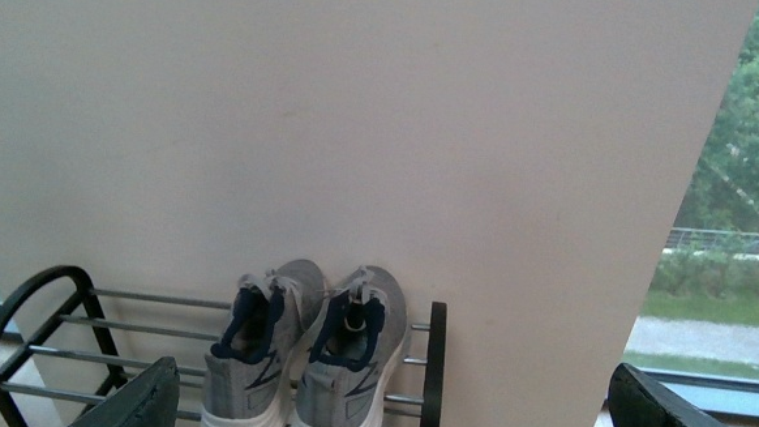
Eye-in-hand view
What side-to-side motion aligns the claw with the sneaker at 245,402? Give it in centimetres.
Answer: 10.4cm to the left, roughly.
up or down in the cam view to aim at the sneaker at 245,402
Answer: It's down.
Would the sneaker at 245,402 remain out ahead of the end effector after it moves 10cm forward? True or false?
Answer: True
